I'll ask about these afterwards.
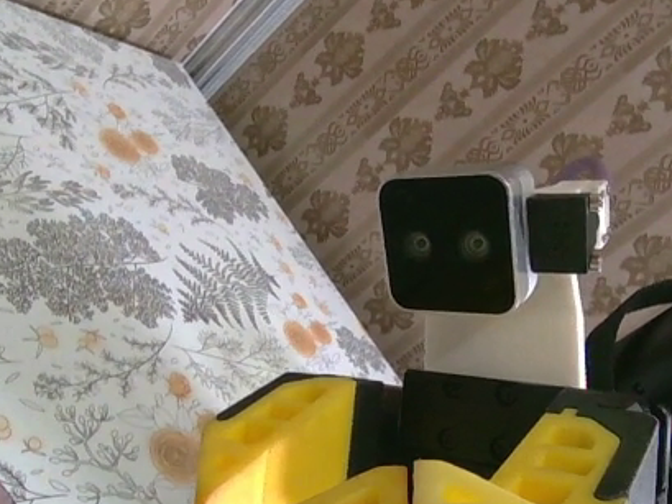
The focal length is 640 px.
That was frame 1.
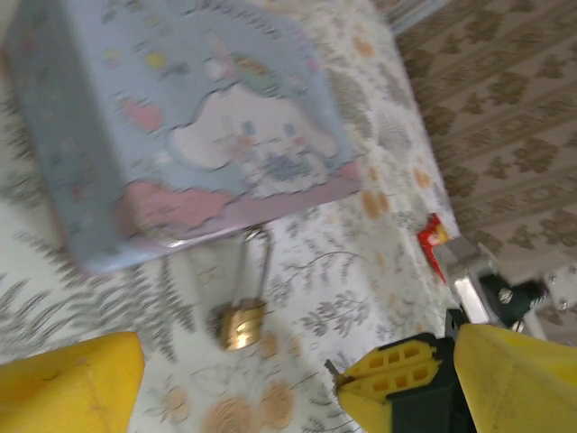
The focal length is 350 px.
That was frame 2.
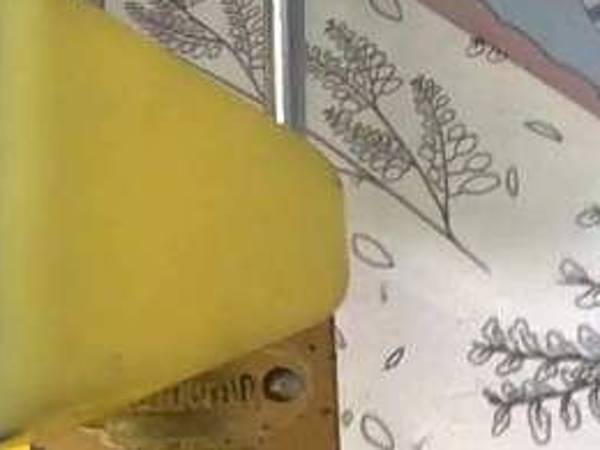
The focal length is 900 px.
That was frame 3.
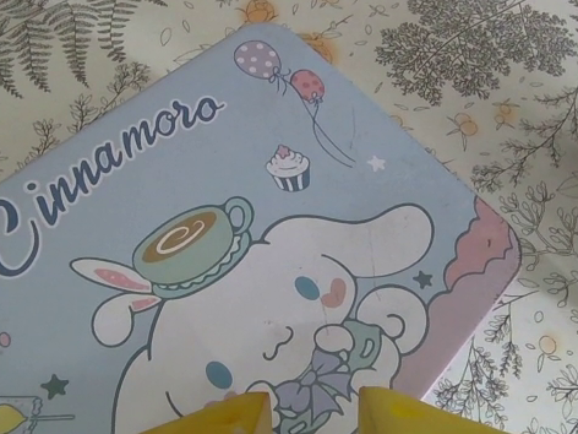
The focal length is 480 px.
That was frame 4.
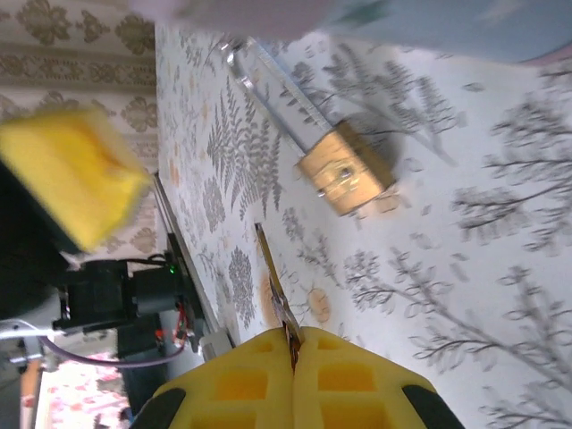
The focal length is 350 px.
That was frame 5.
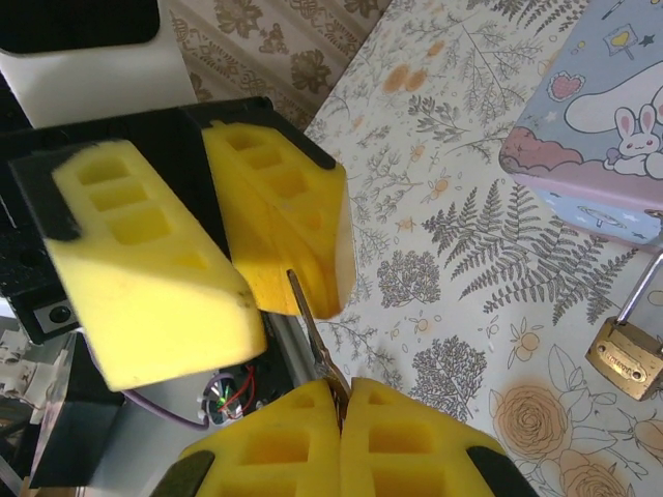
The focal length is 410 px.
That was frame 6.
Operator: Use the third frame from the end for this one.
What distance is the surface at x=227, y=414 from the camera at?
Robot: 8.0 cm
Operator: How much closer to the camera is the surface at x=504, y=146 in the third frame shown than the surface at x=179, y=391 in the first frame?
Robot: 32.5 cm
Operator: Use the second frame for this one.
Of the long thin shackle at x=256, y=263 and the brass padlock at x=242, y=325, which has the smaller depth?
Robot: the brass padlock
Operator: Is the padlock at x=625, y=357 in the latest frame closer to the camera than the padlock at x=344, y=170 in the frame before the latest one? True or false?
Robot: false
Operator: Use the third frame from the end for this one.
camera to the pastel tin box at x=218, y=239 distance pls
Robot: 14.0 cm
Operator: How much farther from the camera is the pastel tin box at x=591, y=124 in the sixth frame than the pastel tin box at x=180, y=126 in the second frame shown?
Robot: 4.0 cm
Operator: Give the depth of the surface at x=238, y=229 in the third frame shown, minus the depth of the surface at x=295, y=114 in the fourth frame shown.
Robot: -8.9 cm
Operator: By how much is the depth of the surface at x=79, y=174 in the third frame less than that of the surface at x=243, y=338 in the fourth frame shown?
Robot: 6.8 cm
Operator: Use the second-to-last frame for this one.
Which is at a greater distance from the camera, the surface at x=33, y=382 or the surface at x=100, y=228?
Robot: the surface at x=33, y=382
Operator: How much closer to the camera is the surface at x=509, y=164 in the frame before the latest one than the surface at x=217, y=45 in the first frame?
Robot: 75.7 cm
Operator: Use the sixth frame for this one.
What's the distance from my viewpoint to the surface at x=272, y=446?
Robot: 7.3 cm
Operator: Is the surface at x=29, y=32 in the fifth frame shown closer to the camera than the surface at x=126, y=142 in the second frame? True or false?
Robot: false
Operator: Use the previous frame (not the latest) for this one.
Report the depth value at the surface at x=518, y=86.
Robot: 7.8 cm
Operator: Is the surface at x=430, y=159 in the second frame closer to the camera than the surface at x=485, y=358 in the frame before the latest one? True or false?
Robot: false
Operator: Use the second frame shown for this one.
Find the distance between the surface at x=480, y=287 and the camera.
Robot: 17.6 cm
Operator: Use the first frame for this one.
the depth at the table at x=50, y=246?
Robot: 44.9 cm
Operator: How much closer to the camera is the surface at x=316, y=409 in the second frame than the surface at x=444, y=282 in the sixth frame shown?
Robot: 4.9 cm
